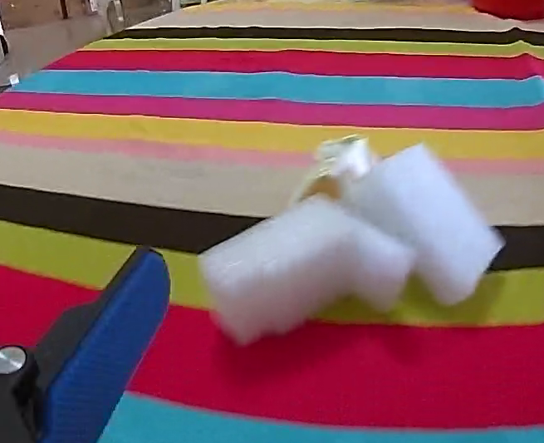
(1) Which has the lower depth value, the surface at (267,175) or the surface at (130,113)?
Solution: Looks like the surface at (267,175).
(2) Need depth of the surface at (232,188) from the camera.
Solution: The camera is 38.6 cm from the surface at (232,188).
(3) Which sits closer to the camera, the surface at (135,7) or the surface at (97,422), in this frame?
Solution: The nearer one is the surface at (97,422).
